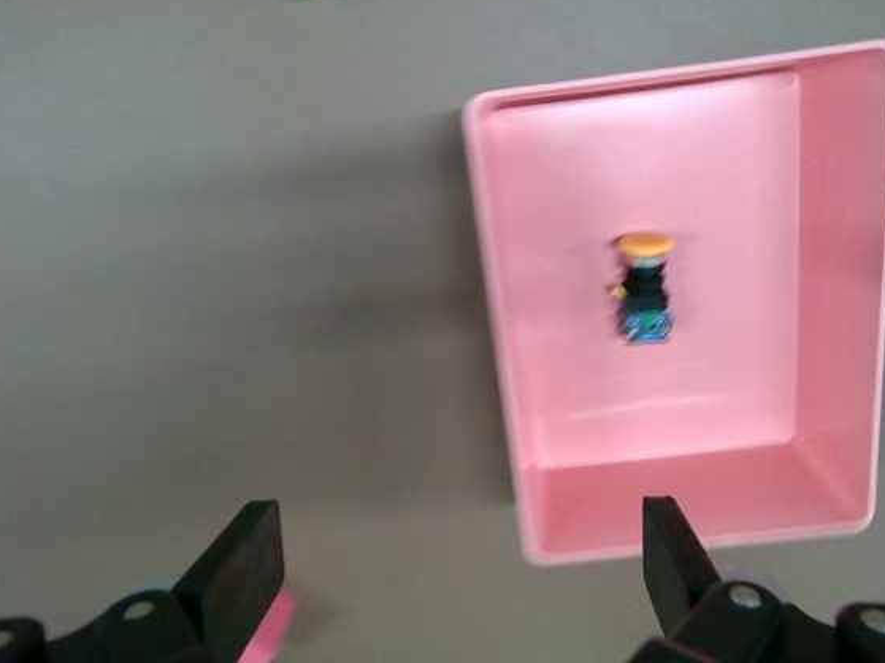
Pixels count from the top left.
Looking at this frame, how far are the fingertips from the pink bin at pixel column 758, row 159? The gap is 14.9in.
